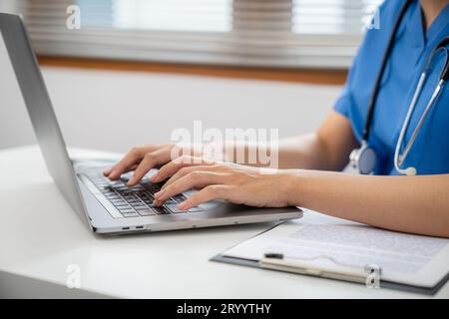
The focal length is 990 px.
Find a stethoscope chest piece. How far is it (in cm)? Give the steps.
Position in the image: (363, 159)
Edges: (362, 142), (366, 173)
Span in the image = sqrt((366 - 362)^2 + (173 - 142)^2) = 31 px
True span: about 5.2 cm
Depth = focal length * true span / span in the image = 990 * 5.2 / 31 = 166.1 cm
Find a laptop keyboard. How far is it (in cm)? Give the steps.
Position in the image: (136, 197)
Edges: (86, 175), (202, 209)
Span in the image = sqrt((202 - 86)^2 + (209 - 175)^2) = 121 px
True span: about 16.8 cm
Depth = focal length * true span / span in the image = 990 * 16.8 / 121 = 137.5 cm
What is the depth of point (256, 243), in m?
1.248
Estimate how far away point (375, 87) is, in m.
1.668
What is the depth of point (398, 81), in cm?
164.6
